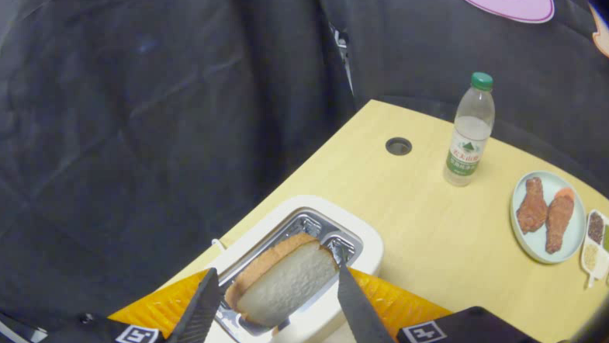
<question>Depth-wise, how much farther is pixel (105, 311) than the bottle @ (468, 133)?
a. 0.28 m
b. 0.14 m</question>
<answer>b. 0.14 m</answer>
<question>I'm trying to tell which is farther from the camera, the pale tabletop @ (449, 249) or pixel (311, 136).
a. pixel (311, 136)
b. the pale tabletop @ (449, 249)</question>
<answer>a. pixel (311, 136)</answer>
<question>More than 0.6 m between the camera and the toaster @ (317, 230)?
a. Yes
b. No</question>
<answer>b. No</answer>
